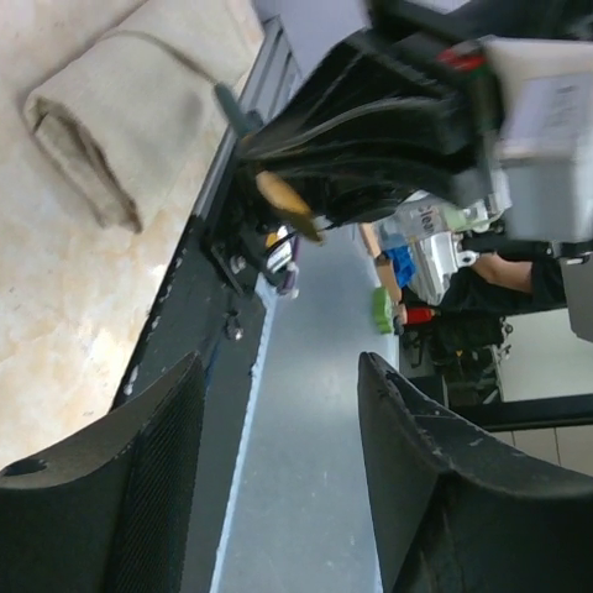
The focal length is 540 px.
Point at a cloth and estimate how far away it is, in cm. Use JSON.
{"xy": [121, 111], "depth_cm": 27.4}
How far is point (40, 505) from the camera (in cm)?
4.7
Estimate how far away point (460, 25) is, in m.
0.21
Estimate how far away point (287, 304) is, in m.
0.51
